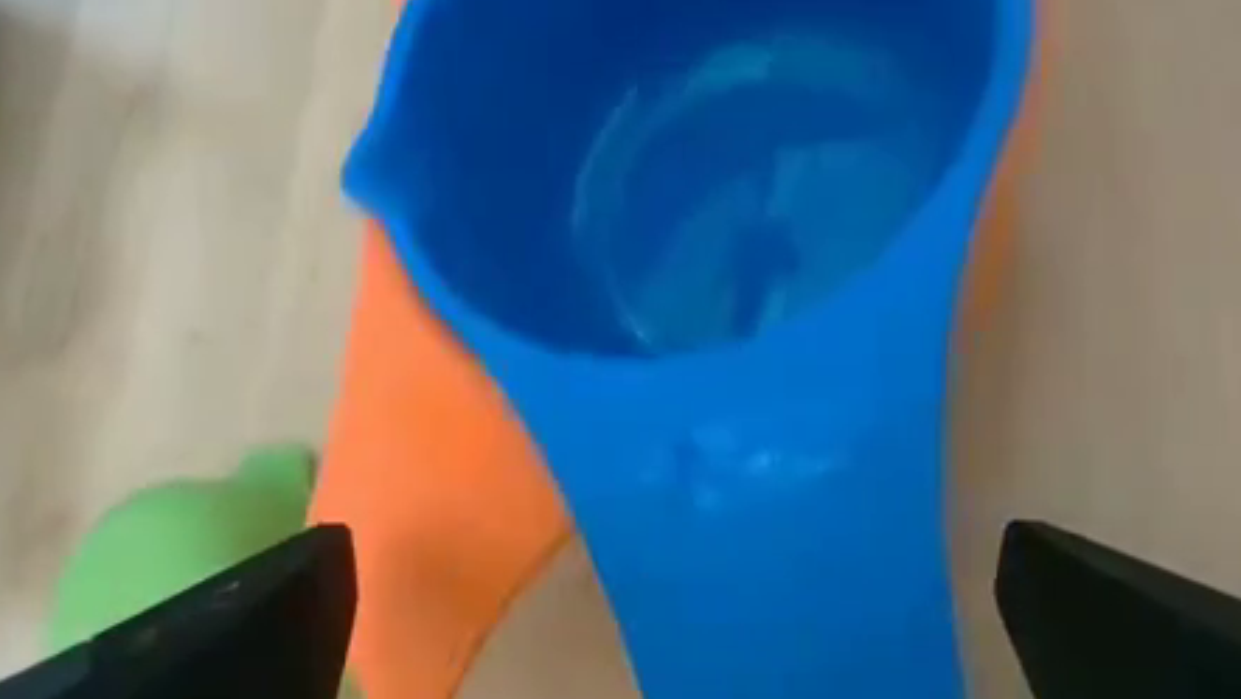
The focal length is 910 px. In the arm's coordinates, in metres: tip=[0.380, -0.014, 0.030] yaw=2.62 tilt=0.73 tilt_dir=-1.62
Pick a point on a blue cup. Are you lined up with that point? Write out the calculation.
Blue cup: pixel (683, 141)
Where the gripper would land if it went straight down: (683, 576)
Gap right in the image ≈ -0.002 m
Gap up in the image ≈ 0.069 m
Image right, in the arm's axes = (cos(yaw), sin(yaw)) = (cos(2.62), sin(2.62)) = (-0.867, 0.498)
Image up, in the arm's axes = (-sin(yaw), cos(yaw)) = (-0.498, -0.867)
Move = gap right × image right + gap up × image up = -0.002 × (-0.867, 0.498) + 0.069 × (-0.498, -0.867) = (-0.033, -0.061) m
Goal = tip + move = (0.380, -0.014) + (-0.033, -0.061) = (0.347, -0.075) m
Distance to move = √((-0.033)² + (-0.061)²) = 0.069 m
Lined up (within 0.02 m)? 0.069 ≥ 0.02, so no
